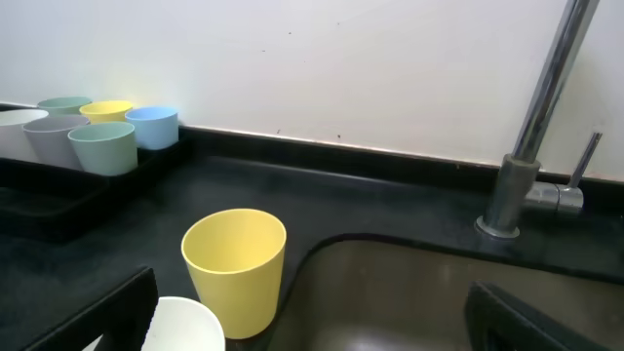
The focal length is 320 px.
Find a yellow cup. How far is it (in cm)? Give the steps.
Pixel: (235, 242)
Edges: (222, 211), (265, 326)
Apparent span = sqrt((265 - 222)^2 + (326 - 211)^2) = 123 px
Real span ≈ 10.1 cm
Depth = focal length * real span / apparent span = 320 * 10.1 / 123 = 26.3 cm
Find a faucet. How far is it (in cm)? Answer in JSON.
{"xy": [521, 191], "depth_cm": 35.1}
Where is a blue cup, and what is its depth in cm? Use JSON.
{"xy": [150, 128], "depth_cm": 48.0}
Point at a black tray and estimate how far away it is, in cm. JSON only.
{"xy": [57, 200], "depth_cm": 42.6}
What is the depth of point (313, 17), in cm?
43.3
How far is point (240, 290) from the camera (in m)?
0.226
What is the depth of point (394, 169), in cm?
48.3
